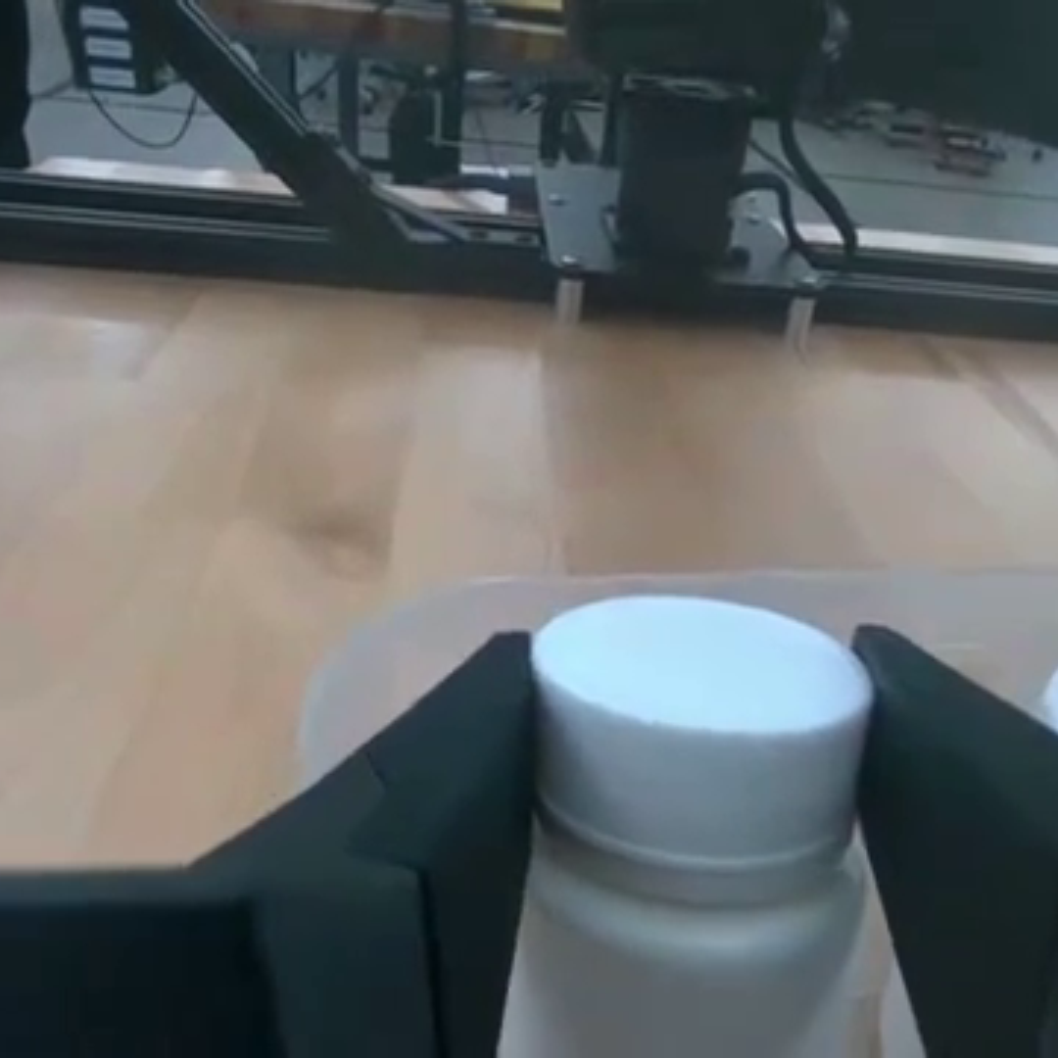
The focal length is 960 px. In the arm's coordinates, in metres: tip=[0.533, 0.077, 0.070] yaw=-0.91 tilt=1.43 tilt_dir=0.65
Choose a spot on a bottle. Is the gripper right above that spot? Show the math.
Bottle: pixel (686, 953)
Where the gripper would land: (697, 691)
Gap right in the picture ≈ -0.002 m
Gap up in the picture ≈ -0.029 m
Picture right, in the arm's axes = (cos(yaw), sin(yaw)) = (cos(-0.91), sin(-0.91)) = (0.614, -0.790)
Picture up, in the arm's axes = (-sin(yaw), cos(yaw)) = (0.790, 0.614)
Move = gap right * picture right + gap up * picture up = -0.002 * (0.614, -0.790) + (-0.029) * (0.790, 0.614) = (-0.024, -0.016) m
Goal = tip + move = (0.533, 0.077) + (-0.024, -0.016) = (0.509, 0.061) m
Length of the move = sqrt((-0.024)^2 + (-0.016)^2) = 0.029 m
Lined up (within 0.02 m)? 0.029 >= 0.02, so no
